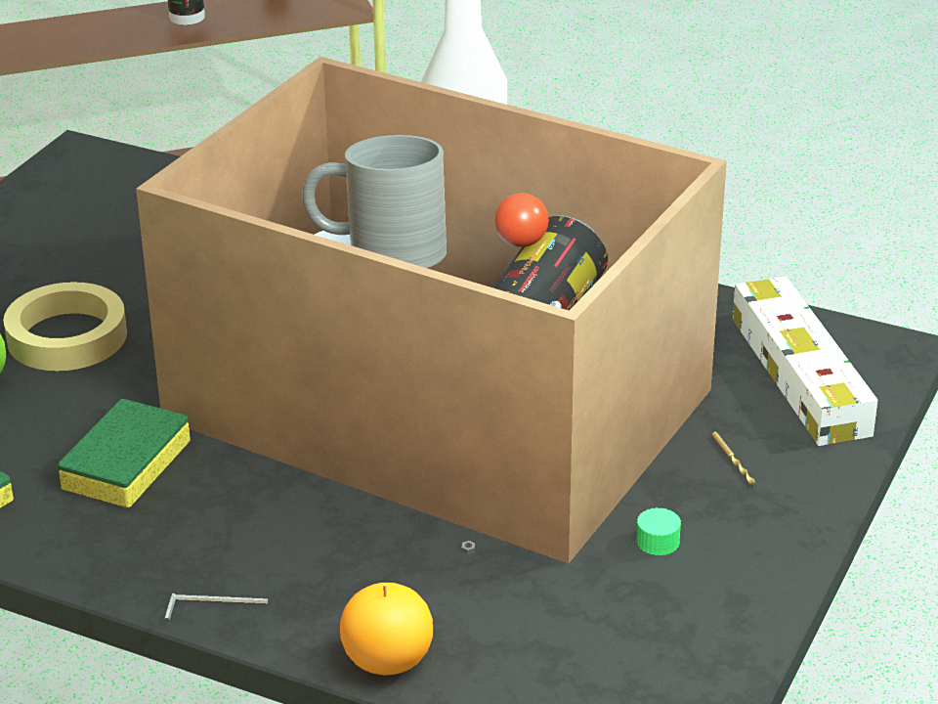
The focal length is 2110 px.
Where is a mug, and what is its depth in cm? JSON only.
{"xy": [389, 198], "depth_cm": 160.7}
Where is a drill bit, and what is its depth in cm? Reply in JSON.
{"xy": [732, 458], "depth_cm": 169.3}
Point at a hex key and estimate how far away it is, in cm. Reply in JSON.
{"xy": [210, 599], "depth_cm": 155.8}
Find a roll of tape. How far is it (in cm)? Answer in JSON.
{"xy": [67, 347], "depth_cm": 179.8}
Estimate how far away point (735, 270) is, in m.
3.125
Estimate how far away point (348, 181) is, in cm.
162.8
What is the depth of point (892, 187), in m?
3.325
